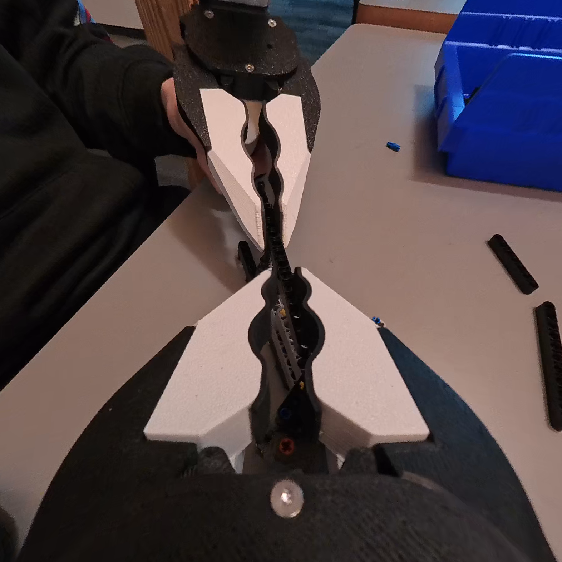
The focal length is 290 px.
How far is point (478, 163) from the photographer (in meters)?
0.277

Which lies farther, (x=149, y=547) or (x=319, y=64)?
(x=319, y=64)

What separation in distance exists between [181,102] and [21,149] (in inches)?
7.51

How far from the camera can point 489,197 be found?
0.277 meters

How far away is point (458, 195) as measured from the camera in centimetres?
27.9

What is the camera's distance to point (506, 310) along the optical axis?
20.4cm

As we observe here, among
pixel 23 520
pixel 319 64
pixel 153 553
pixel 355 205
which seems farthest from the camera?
pixel 319 64

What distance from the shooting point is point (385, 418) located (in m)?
0.064

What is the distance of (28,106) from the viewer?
0.915 ft

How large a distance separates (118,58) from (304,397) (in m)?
0.359

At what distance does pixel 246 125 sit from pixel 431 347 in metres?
0.185

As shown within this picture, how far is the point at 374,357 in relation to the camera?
0.081 m

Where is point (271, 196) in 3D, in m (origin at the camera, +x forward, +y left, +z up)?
(0.261, 0.007, 0.074)

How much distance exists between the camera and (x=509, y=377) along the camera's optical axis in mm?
175

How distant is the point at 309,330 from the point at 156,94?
28.7cm

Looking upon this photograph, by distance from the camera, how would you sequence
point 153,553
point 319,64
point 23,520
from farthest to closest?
point 319,64, point 23,520, point 153,553

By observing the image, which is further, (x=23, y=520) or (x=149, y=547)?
(x=23, y=520)

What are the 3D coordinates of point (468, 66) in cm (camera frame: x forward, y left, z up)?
(37.0, -23.4, 26.3)

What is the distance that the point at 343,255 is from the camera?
0.783 ft

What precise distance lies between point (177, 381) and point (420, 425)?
6.0 centimetres

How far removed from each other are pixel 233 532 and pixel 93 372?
182mm

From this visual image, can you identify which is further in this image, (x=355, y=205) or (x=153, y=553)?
(x=355, y=205)

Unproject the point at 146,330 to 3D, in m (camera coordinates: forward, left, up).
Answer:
(0.202, 0.094, -0.036)
